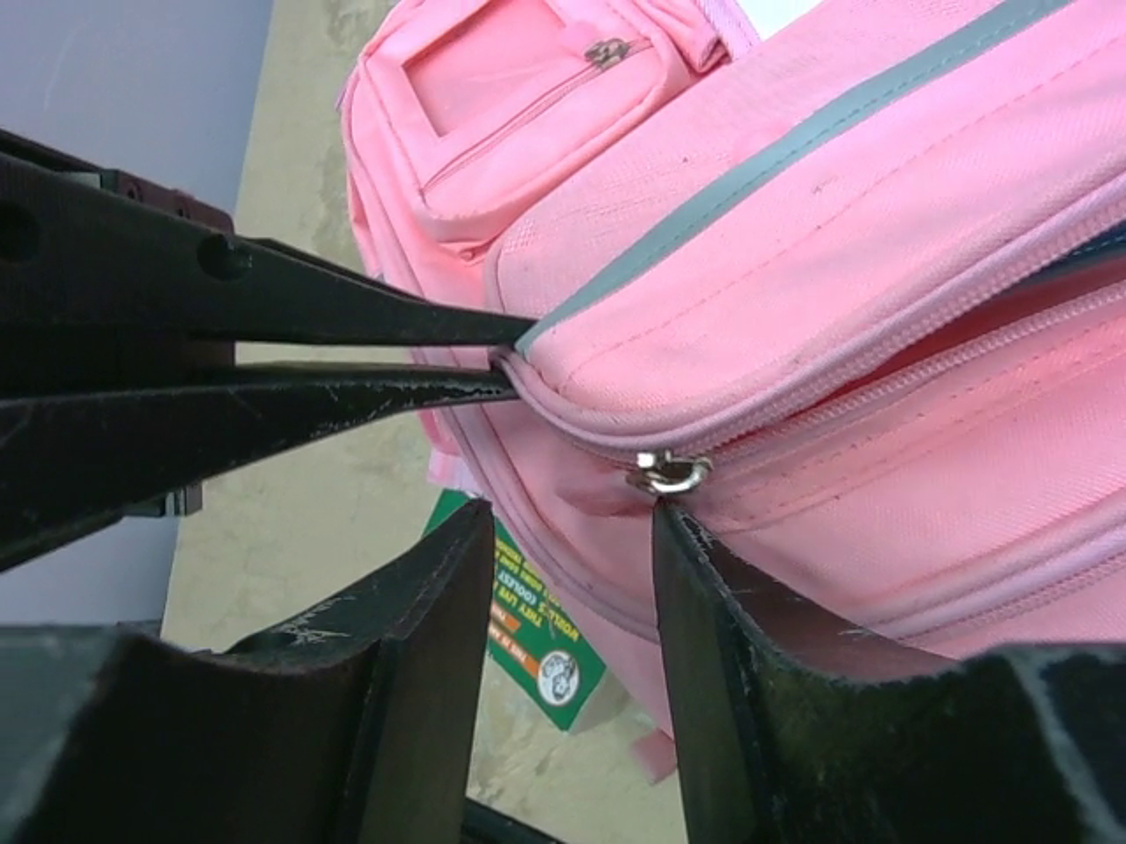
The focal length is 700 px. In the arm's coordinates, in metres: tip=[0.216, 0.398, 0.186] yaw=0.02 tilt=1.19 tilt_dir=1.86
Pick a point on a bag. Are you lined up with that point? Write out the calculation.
Bag: at (827, 298)
Going straight down, the gripper lands at: (635, 527)
Error right in the picture ≈ 0.054 m
Error up in the picture ≈ 0.043 m
Picture right, in the arm's axes = (cos(yaw), sin(yaw)) = (cos(0.02), sin(0.02)) = (1.000, 0.020)
Picture up, in the arm's axes = (-sin(yaw), cos(yaw)) = (-0.020, 1.000)
Move = error right * picture right + error up * picture up = 0.054 * (1.000, 0.020) + 0.043 * (-0.020, 1.000) = (0.053, 0.044) m
Target = tip + move = (0.216, 0.398) + (0.053, 0.044) = (0.269, 0.442) m
Distance to move = sqrt(0.053^2 + 0.044^2) = 0.069 m
Lined up (within 0.02 m)? 0.069 >= 0.02, so no
